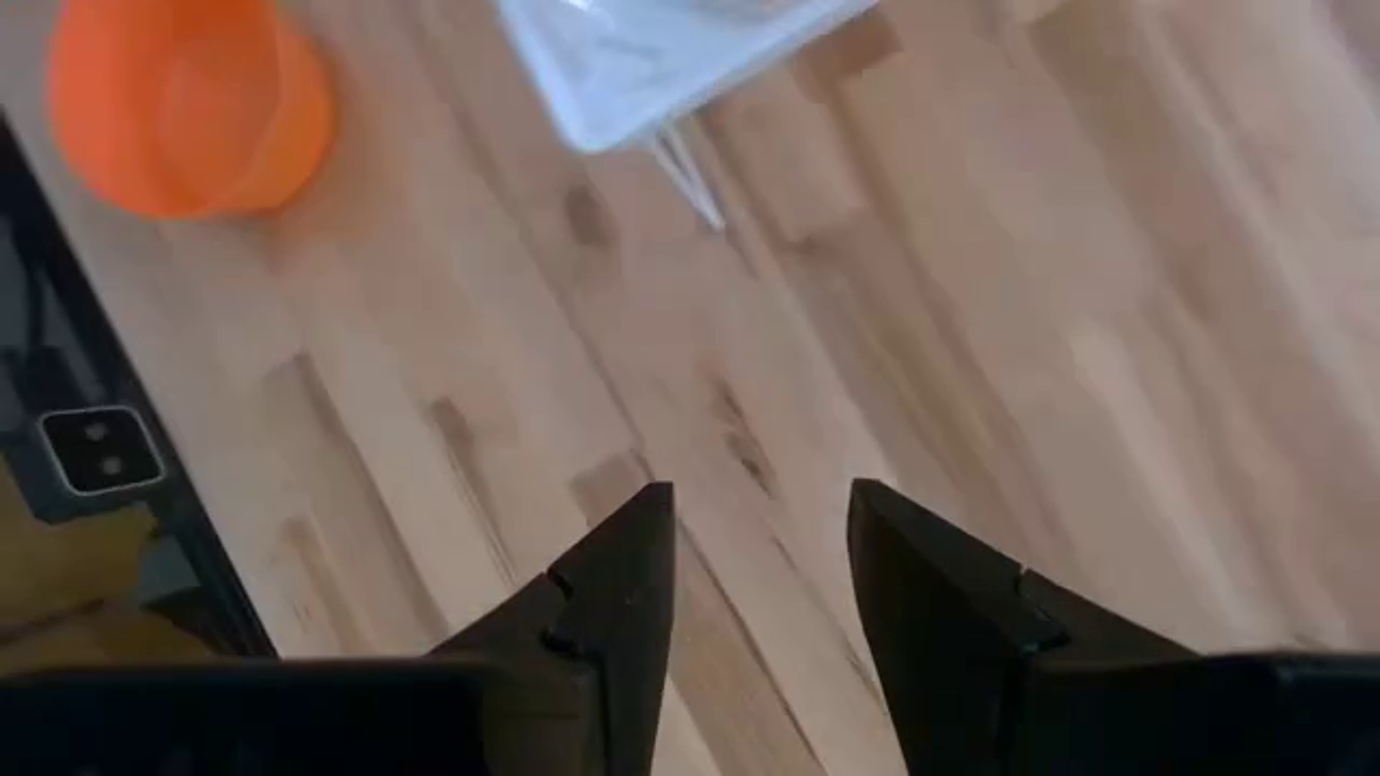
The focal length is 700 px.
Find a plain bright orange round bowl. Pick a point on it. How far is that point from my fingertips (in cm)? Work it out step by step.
Where the fingertips would meet: pixel (763, 509), depth ≈ 10.9 cm
Plain bright orange round bowl: pixel (188, 93), depth ≈ 35.2 cm
Forward = object depth - fingertip depth = 35.2 - 10.9 = 24.3 cm
Right of the fingertips ≈ -26.9 cm
Down from the fingertips ≈ -17.0 cm
Total distance = √(forward² + right² + down²) = √(24.3² + (-26.9)² + (-17.0)²) = 40.0 cm
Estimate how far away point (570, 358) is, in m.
0.323
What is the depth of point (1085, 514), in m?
0.283
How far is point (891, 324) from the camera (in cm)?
29.5
